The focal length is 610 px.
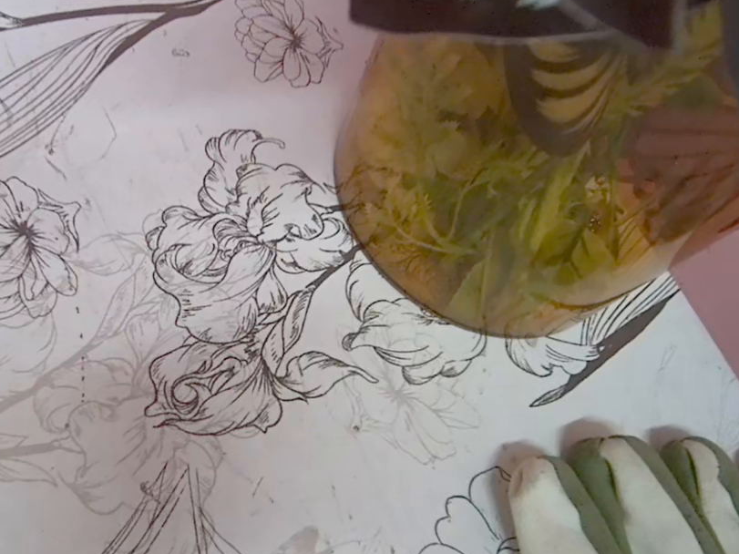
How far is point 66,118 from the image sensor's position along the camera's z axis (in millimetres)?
264

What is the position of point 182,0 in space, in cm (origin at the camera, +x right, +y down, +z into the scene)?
(-10.0, -13.6, 32.5)

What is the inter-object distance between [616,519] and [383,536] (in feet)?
0.29

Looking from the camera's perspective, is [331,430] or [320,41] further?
[320,41]

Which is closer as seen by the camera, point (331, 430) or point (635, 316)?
point (331, 430)

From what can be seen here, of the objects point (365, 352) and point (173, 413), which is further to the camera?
point (365, 352)

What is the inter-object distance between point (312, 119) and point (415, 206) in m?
0.08

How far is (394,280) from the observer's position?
0.928ft

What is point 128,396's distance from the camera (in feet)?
0.71

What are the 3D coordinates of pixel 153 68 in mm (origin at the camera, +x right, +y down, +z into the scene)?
(-107, -96, 296)

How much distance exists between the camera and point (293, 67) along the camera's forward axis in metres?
0.33

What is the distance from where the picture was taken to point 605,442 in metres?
0.27

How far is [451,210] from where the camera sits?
0.26 meters

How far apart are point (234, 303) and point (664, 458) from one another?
184 mm

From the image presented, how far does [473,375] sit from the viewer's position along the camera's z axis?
28.0 cm

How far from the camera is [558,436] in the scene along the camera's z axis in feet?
0.92

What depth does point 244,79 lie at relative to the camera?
1.031 ft

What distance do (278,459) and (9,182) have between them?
0.514 ft

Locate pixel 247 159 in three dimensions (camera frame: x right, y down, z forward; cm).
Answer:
(-5.9, -5.1, 29.1)

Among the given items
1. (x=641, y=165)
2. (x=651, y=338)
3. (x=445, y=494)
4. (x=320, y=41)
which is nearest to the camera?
(x=641, y=165)

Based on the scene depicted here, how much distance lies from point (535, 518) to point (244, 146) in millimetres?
191

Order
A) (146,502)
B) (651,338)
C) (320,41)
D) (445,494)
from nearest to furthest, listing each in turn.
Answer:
(146,502)
(445,494)
(651,338)
(320,41)

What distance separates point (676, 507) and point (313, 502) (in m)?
0.14
